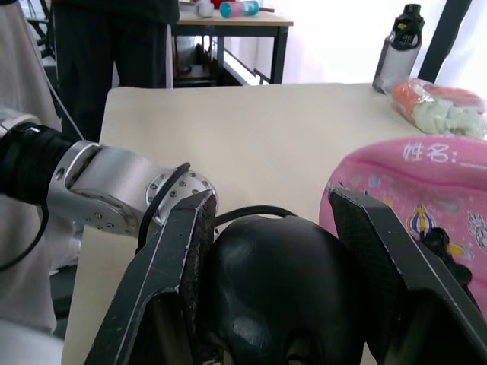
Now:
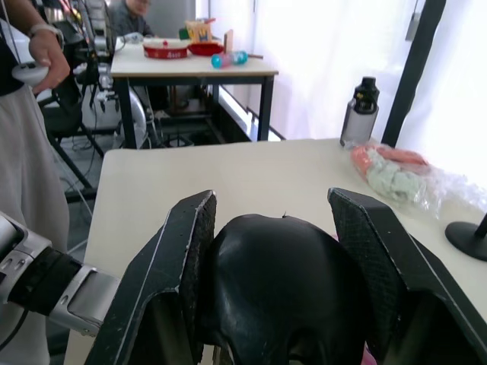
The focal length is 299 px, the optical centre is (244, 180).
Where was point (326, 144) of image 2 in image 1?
[357, 89]
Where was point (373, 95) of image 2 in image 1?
[418, 24]
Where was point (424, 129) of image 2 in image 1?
[469, 71]
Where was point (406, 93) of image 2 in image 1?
[449, 30]
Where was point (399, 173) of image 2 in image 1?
[455, 109]
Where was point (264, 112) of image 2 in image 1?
[276, 69]
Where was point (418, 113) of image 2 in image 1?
[461, 53]
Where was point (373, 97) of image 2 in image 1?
[418, 27]
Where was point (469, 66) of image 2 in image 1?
out of view
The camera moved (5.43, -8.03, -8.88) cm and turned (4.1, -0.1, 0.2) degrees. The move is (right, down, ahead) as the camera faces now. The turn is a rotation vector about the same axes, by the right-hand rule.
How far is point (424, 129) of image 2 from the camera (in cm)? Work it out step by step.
In image 1: (469, 71)
Lens distortion: too large to triangulate
Depth ≈ 86.2 cm
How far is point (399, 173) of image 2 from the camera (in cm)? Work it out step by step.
In image 1: (455, 109)
Lens distortion: small
Corrected for the turn = (455, 109) rotated by (-4.1, 0.1, -0.2) degrees = (453, 130)
Shift in x = 453 − 399 = 54 px
Pixels from centre = 453 − 244 = 209 px
Depth = (focal length × move right − pixels from centre × move ahead) ÷ shift = (299 × 5.43 − 209 × (-8.88)) ÷ 54 = (1623.57 − (-1855.92)) ÷ 54 = 3479.49 ÷ 54 = 64.4 cm
